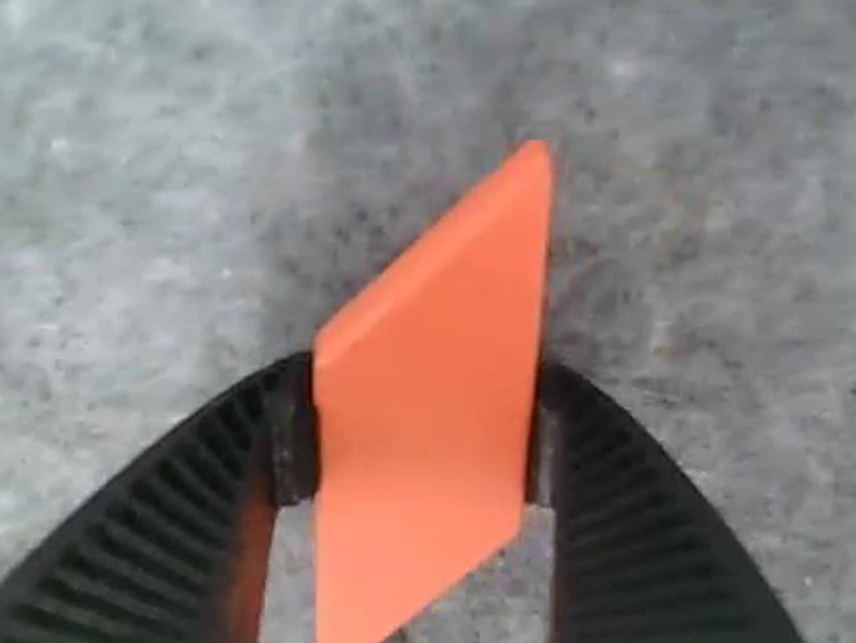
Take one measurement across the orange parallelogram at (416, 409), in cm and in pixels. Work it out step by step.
Actual span: about 2.6 cm
Edge pixels: (316, 400), (528, 420)
Apparent span = sqrt((528 - 316)^2 + (420 - 400)^2) = 213 px
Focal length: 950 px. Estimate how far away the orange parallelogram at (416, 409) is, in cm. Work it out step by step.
Depth = focal length * actual span / apparent span = 950 * 2.6 / 213 = 11.6 cm
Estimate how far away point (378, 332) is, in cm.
11.1
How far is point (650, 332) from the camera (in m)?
0.120
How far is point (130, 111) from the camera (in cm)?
11.2
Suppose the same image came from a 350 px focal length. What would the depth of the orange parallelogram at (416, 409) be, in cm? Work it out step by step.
Depth = focal length * actual span / apparent span = 350 * 2.6 / 213 = 4.3 cm
